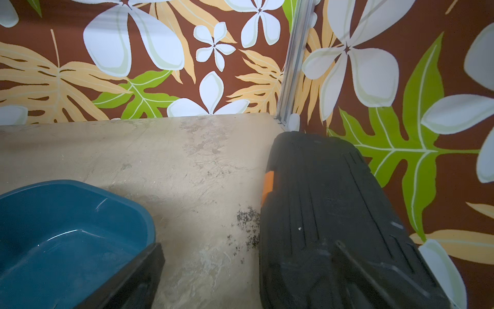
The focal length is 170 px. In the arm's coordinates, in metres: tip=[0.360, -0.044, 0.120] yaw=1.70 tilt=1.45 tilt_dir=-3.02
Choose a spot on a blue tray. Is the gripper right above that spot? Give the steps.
Blue tray: pixel (74, 231)
Where the gripper would land: below the image
Error right in the image ≈ -0.194 m
Error up in the image ≈ 0.069 m
Image right, in the arm's axes = (cos(yaw), sin(yaw)) = (cos(1.70), sin(1.70)) = (-0.129, 0.992)
Image up, in the arm's axes = (-sin(yaw), cos(yaw)) = (-0.992, -0.129)
Move = error right × image right + error up × image up = -0.194 × (-0.129, 0.992) + 0.069 × (-0.992, -0.129) = (-0.043, -0.201) m
New position = tip + move = (0.360, -0.044) + (-0.043, -0.201) = (0.317, -0.245) m
Distance to move = √((-0.043)² + (-0.201)²) = 0.206 m
Lined up (within 0.02 m)? 0.206 ≥ 0.02, so no
